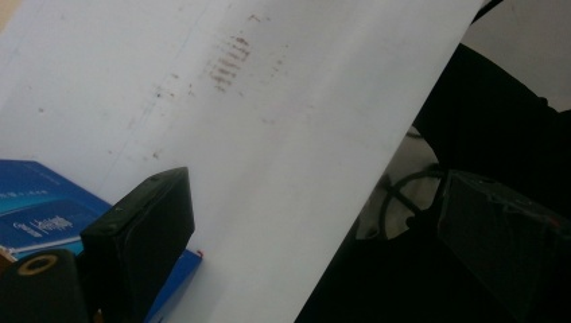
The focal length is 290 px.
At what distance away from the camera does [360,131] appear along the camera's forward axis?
37.1cm

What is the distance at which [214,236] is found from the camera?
36.7 cm

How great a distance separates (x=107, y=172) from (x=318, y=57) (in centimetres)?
30.4

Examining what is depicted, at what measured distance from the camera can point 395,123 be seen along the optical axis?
1.220 ft

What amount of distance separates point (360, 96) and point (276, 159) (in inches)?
5.24

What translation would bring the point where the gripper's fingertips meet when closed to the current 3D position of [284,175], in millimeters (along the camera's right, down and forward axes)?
(-11, 10, 256)

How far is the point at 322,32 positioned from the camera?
14.62 inches

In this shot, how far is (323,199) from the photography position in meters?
0.370

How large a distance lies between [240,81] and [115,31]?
171 mm

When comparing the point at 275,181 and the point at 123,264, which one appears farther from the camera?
the point at 275,181

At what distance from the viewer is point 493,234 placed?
73 mm

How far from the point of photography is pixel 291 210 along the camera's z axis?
0.369 meters

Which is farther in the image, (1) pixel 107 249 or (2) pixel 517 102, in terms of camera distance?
(2) pixel 517 102

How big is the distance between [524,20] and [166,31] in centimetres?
123.2

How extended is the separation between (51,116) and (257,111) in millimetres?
260

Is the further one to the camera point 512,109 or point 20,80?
point 512,109

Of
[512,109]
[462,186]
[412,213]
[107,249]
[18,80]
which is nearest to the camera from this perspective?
[107,249]

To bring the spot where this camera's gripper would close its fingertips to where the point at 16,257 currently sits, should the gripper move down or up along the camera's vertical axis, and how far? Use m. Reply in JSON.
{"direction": "down", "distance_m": 0.061}

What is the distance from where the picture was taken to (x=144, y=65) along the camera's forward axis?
1.205ft

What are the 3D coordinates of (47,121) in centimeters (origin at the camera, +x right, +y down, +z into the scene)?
(-30.1, -5.1, 36.6)

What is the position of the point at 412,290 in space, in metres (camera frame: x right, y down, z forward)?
(0.201, 0.203, 0.461)

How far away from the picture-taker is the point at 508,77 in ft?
1.552

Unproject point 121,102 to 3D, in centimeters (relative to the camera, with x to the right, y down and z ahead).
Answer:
(-20.7, -7.5, 36.7)

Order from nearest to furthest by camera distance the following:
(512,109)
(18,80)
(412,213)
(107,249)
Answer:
(107,249)
(18,80)
(512,109)
(412,213)

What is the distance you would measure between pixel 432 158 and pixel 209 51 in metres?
0.849

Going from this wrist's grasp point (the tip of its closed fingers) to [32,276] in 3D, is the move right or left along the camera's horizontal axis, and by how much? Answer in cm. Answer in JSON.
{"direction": "left", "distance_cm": 5.8}

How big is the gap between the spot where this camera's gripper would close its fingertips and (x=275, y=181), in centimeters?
25.7
